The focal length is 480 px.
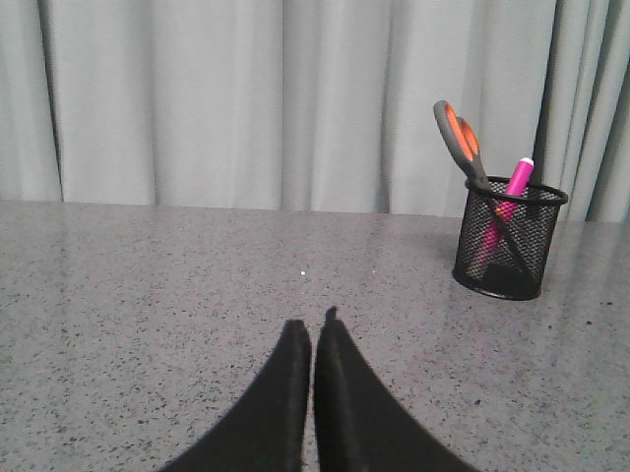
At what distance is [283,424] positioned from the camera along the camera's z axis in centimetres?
7.1

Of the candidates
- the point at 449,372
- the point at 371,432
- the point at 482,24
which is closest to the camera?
the point at 371,432

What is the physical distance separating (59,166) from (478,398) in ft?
1.680

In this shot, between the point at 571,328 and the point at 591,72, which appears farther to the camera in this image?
the point at 591,72

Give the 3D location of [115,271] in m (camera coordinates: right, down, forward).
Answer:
(-0.175, 0.048, 0.428)

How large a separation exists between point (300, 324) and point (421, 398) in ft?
0.714

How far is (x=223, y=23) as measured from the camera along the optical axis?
1.836ft

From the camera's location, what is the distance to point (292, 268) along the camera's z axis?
1.528 ft

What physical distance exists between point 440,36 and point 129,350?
504 mm

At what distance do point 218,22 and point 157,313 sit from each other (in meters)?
0.354

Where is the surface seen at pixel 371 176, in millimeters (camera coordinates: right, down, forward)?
(77, -55, 664)

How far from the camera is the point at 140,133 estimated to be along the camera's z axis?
0.580 meters

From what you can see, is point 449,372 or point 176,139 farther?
point 176,139

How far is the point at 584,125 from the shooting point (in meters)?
0.709

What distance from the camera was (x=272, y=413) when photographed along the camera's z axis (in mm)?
74

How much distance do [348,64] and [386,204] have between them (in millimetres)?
203

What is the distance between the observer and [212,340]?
336 millimetres

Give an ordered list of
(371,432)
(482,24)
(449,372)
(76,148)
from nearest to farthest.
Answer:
(371,432), (449,372), (76,148), (482,24)

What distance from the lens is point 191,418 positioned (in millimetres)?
264

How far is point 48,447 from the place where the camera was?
0.778ft

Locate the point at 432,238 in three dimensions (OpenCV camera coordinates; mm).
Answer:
(142, 27, 591)

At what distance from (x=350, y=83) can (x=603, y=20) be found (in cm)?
36.6

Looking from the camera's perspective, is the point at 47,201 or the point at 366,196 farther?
the point at 366,196
